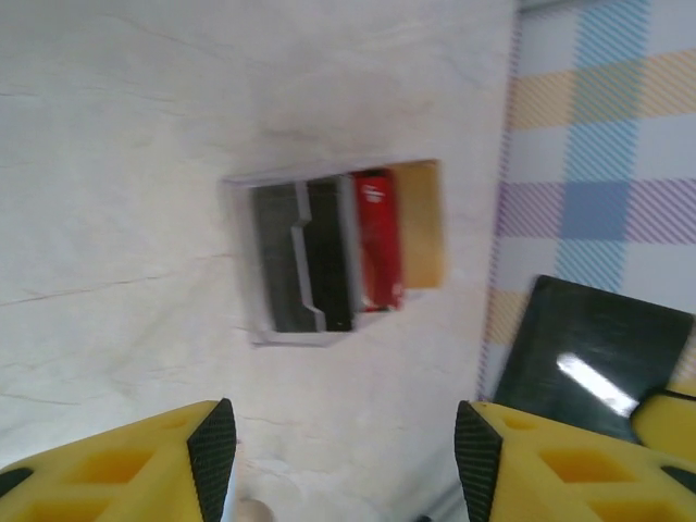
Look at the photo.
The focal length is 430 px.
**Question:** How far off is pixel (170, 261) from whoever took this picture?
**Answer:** 22.2 centimeters from the camera.

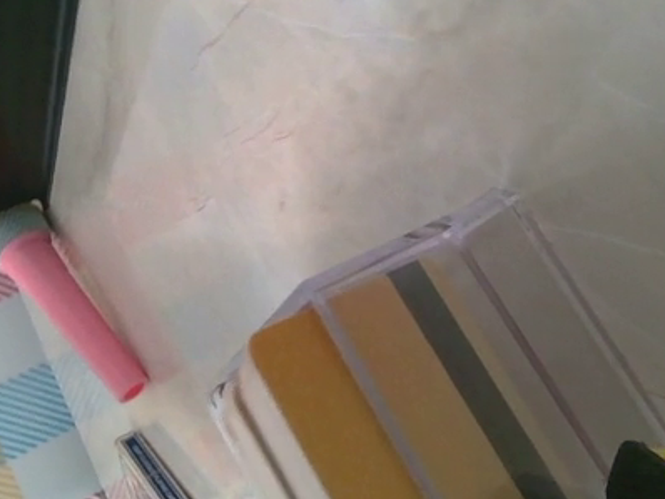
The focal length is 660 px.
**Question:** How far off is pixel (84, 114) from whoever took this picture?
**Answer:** 30.9 centimeters from the camera.

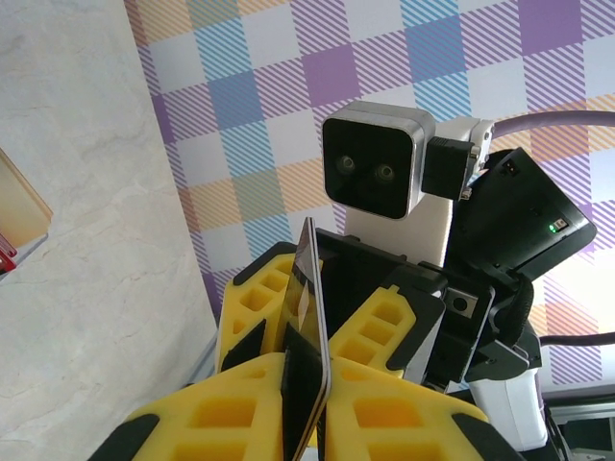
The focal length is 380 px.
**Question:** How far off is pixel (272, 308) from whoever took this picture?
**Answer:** 13.8 centimeters from the camera.

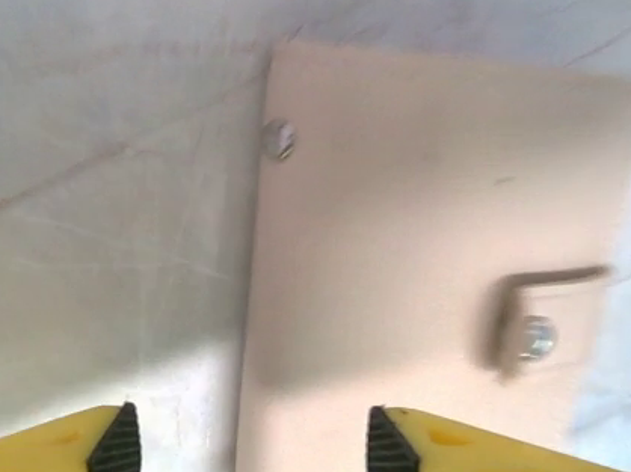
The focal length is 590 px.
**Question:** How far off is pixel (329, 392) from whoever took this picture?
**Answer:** 11.1 centimeters from the camera.

